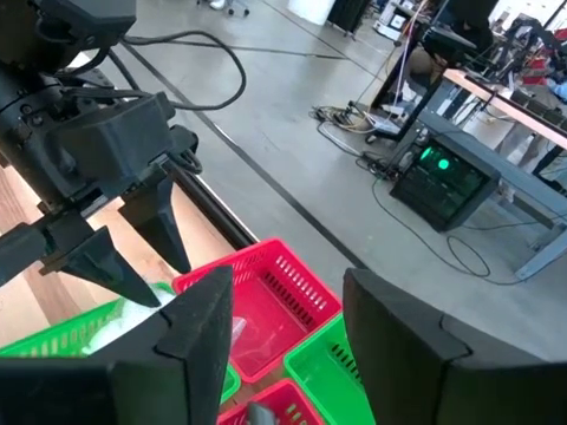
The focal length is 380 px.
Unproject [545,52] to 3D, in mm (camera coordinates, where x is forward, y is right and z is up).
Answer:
(2827, 1817, 1118)

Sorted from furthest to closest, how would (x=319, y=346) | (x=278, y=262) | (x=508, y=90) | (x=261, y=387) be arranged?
(x=508, y=90), (x=278, y=262), (x=319, y=346), (x=261, y=387)

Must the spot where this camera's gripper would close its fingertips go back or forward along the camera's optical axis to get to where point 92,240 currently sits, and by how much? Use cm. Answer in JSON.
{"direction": "forward", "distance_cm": 11.7}

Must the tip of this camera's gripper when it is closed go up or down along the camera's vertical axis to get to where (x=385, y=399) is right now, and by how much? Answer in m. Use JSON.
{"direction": "down", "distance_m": 0.020}

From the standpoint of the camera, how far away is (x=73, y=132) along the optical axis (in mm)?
206

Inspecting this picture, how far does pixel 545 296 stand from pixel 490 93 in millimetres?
1409

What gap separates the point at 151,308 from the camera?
0.277 metres

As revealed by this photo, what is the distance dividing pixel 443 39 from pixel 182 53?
2186mm

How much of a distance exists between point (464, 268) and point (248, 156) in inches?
61.87

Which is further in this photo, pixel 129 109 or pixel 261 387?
pixel 261 387

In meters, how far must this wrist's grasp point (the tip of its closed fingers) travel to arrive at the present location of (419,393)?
0.049

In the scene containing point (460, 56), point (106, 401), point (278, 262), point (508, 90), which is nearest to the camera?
point (106, 401)

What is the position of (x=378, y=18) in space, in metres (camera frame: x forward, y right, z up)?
(6.327, 1.517, 3.134)

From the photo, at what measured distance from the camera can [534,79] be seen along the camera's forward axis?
2.895m

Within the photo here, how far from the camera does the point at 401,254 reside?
7.768 feet

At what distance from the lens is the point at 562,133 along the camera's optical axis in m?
2.357

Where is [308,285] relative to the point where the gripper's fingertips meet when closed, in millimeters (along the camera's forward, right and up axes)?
(320, 25, -61)

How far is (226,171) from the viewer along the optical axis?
2270 millimetres

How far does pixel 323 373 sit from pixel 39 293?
28.8cm

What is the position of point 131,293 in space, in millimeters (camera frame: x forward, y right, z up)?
(257, -105, -56)

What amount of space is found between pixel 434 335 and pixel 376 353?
2.0 centimetres

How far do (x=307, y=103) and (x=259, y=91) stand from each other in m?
0.517

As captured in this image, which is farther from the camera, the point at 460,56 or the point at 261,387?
the point at 460,56

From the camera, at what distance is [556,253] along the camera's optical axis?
8.992 feet

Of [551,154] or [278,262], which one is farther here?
[551,154]

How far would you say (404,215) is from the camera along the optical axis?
2792 millimetres

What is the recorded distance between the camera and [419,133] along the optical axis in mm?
3044
